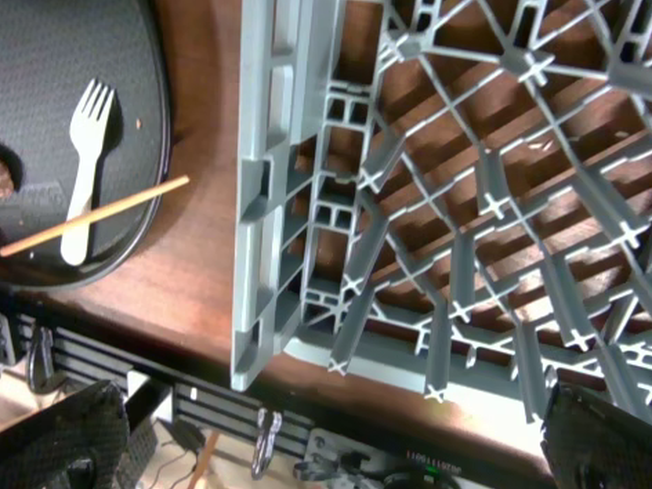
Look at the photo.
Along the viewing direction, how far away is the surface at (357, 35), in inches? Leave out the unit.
9.7
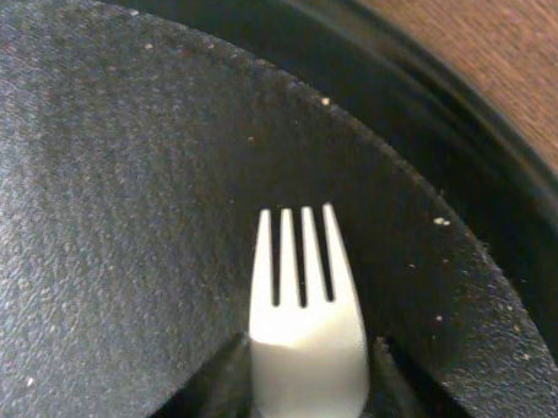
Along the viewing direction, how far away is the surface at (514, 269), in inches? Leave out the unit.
3.7
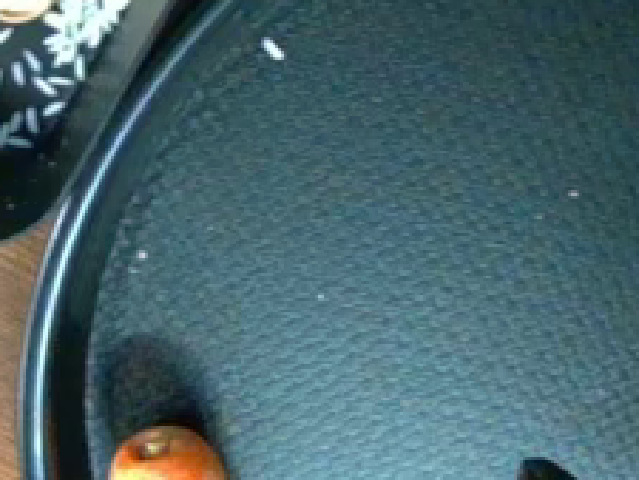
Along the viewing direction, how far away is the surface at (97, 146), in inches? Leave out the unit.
8.8
